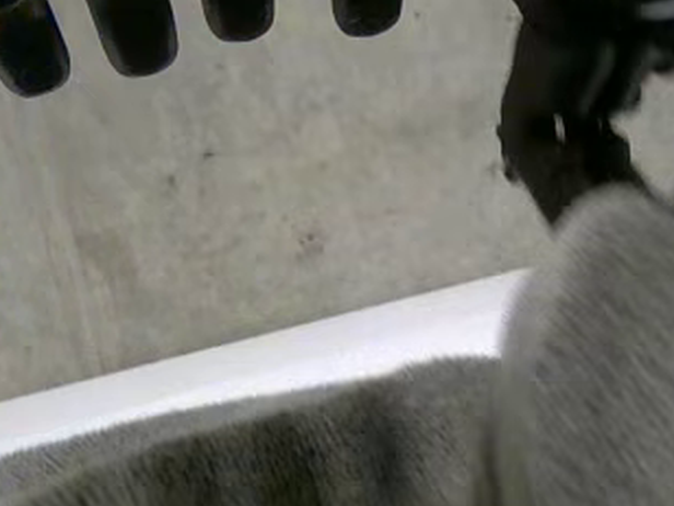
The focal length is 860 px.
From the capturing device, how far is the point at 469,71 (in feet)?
2.789

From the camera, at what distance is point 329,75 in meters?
0.806

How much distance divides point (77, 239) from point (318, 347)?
222 millimetres

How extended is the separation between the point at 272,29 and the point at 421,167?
0.616 feet

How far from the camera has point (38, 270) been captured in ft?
2.418

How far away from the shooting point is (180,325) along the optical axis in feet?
2.537

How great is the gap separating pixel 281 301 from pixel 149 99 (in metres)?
0.210

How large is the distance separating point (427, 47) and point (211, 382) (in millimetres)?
381

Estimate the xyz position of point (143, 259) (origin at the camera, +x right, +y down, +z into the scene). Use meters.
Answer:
(-0.167, 0.007, 0.762)

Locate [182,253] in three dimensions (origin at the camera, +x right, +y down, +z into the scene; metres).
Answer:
(-0.135, 0.001, 0.772)

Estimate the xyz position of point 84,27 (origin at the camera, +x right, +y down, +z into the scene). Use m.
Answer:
(-0.207, -0.185, 0.740)

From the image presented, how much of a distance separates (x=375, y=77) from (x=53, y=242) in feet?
1.064

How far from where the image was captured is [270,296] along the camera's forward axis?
2.617ft

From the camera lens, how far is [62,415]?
2.220 feet

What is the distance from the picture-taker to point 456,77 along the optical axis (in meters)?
0.845

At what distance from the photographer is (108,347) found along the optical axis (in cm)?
75.6

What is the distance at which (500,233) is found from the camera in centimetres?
86.9

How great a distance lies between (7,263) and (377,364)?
31.7 centimetres
